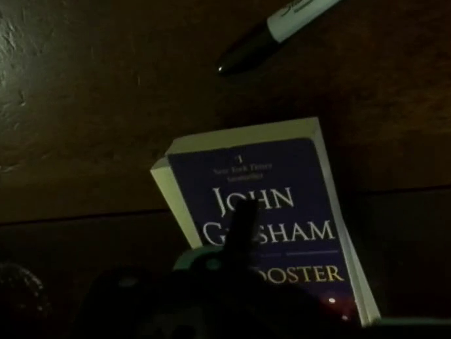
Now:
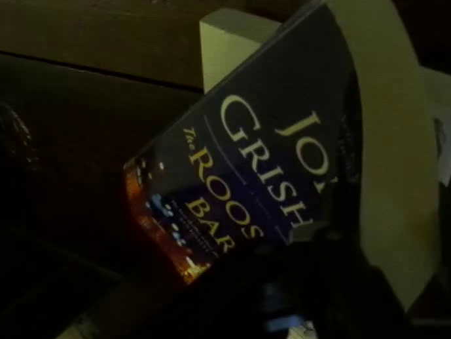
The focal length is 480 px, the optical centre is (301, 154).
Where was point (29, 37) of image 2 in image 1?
[43, 205]
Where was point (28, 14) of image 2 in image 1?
[43, 187]
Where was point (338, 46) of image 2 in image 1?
[307, 162]
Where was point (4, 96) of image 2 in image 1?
[15, 259]
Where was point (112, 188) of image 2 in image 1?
hidden
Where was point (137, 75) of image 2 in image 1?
[146, 209]
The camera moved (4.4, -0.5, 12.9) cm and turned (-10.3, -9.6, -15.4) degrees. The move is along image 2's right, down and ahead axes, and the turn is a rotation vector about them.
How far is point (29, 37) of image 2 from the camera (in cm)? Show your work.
Match in image 1: (43, 205)
Lens distortion: small
With the camera's turn undone = (43, 205) rotated by (10.3, 9.6, 15.4) degrees = (144, 63)
Parallax in x = 144 − 29 = 115 px
Pixels from centre = 144 − 301 = -157 px
Depth = (focal length × move right − pixels from centre × move ahead) / parallax = (480 × 4.4 − (-157) × 12.9) / 115 = (2112 − (-2025.3)) / 115 = 4137.3 / 115 = 36.0 cm
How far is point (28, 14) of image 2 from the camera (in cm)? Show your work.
Match in image 1: (43, 187)
Lens distortion: small
With the camera's turn undone = (43, 187) rotated by (10.3, 9.6, 15.4) degrees = (147, 46)
Parallax in x = 147 − 28 = 119 px
Pixels from centre = 147 − 301 = -154 px
Depth = (focal length × move right − pixels from centre × move ahead) / parallax = (480 × 4.4 − (-154) × 12.9) / 119 = (2112 − (-1986.6)) / 119 = 4098.6 / 119 = 34.4 cm
